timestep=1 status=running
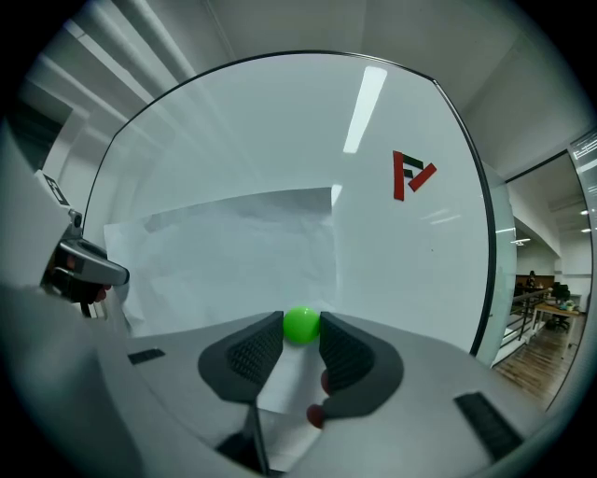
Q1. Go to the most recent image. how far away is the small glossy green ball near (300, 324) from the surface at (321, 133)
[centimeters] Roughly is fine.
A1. 19

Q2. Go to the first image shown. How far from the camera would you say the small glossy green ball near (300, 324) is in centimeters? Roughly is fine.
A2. 11

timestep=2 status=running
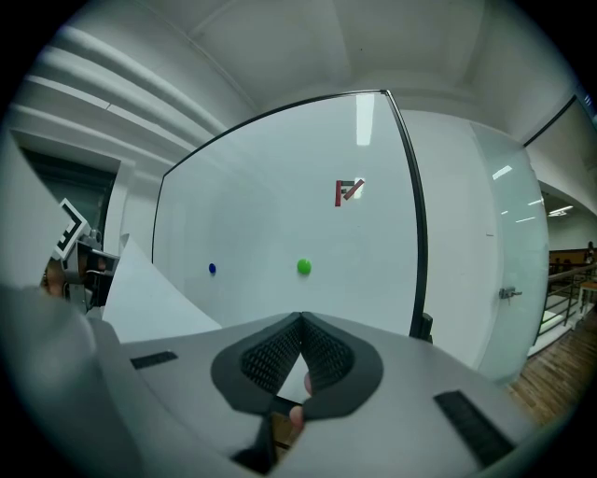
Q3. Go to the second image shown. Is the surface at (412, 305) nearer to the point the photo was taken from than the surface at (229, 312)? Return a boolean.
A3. True

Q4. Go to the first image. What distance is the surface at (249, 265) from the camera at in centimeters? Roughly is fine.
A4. 12

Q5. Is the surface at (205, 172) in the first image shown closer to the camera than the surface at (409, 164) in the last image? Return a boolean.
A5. True

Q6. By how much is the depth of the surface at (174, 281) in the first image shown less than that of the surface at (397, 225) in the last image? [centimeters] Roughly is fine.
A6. 11

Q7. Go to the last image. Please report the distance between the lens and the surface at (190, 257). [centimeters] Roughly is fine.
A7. 44

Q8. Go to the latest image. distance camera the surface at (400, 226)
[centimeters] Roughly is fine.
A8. 23

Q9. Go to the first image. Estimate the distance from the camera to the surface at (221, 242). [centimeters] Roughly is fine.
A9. 12

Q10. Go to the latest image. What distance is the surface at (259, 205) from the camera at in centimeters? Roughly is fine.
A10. 34

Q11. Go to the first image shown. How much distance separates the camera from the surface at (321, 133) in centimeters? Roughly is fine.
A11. 13

